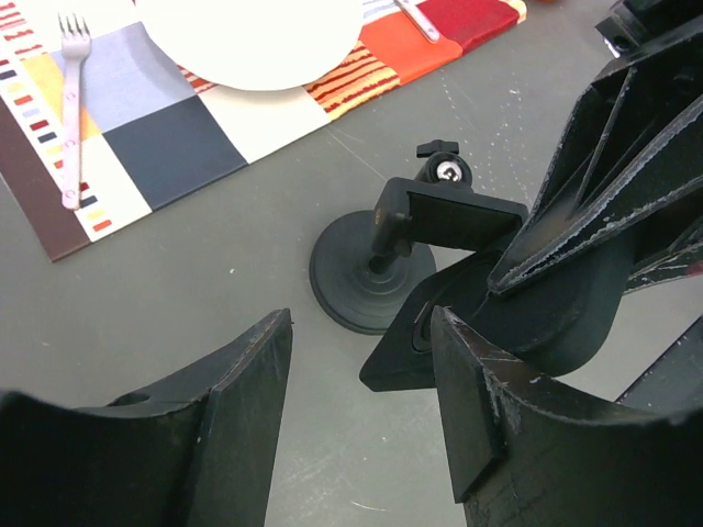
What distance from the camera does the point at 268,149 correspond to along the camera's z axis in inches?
15.62

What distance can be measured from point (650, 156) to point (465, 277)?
3.98 inches

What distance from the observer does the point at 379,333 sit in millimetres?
362

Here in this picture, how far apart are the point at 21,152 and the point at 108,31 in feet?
0.473

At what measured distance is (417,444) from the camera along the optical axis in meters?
0.345

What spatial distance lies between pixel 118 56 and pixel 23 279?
0.221 metres

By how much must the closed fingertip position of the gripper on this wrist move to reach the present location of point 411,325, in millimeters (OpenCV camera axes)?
(25, 11, 60)

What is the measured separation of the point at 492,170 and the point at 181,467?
1.431 feet

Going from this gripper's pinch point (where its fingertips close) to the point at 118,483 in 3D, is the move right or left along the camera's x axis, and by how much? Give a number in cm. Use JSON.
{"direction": "left", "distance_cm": 3.0}

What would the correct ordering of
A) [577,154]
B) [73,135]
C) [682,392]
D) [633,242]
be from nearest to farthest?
[633,242], [577,154], [73,135], [682,392]

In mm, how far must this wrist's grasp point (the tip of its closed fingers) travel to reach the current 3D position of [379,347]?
78

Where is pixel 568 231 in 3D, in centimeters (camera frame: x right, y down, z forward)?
(6.2, -1.0, 12.6)

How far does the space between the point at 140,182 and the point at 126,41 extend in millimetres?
152

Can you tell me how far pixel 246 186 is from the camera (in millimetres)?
384

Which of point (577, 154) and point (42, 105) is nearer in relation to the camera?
point (577, 154)

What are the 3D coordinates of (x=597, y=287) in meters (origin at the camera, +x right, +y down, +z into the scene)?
(0.065, 0.006, 0.116)

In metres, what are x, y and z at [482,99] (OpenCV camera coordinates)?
(0.139, -0.182, 0.471)

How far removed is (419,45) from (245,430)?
0.477m

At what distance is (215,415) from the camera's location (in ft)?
0.240

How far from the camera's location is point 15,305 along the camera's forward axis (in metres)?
0.318

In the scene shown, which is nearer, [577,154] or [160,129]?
[577,154]

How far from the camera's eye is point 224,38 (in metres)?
0.409

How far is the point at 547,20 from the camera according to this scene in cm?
53.3

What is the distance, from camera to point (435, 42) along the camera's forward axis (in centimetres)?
47.4

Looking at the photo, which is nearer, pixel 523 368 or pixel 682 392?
pixel 523 368

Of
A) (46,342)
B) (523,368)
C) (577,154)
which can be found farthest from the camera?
(46,342)

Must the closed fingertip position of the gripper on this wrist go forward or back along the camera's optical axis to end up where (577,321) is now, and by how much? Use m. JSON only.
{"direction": "back", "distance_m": 0.037}
